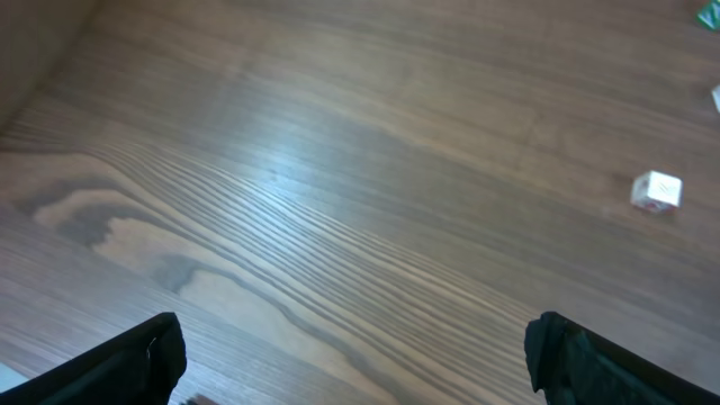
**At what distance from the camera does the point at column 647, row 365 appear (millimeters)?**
66 mm

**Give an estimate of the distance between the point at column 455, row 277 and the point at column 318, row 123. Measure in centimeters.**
24.5 cm

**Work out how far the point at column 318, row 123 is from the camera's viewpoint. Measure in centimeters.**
45.8 cm

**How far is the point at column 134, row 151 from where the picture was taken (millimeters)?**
466 mm

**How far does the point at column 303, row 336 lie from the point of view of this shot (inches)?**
15.2 in

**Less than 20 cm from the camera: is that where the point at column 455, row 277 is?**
No

